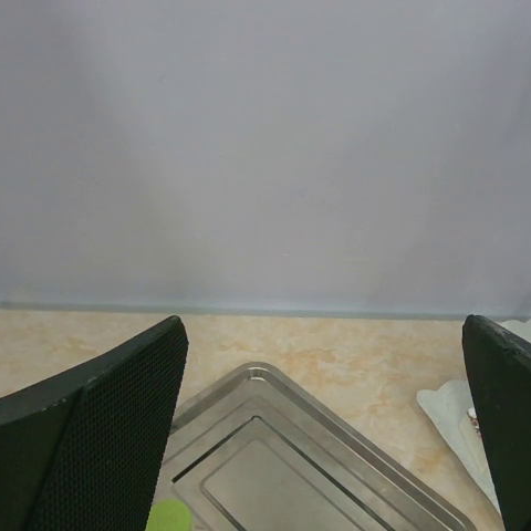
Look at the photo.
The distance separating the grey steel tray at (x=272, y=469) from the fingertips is forty-three centimetres.
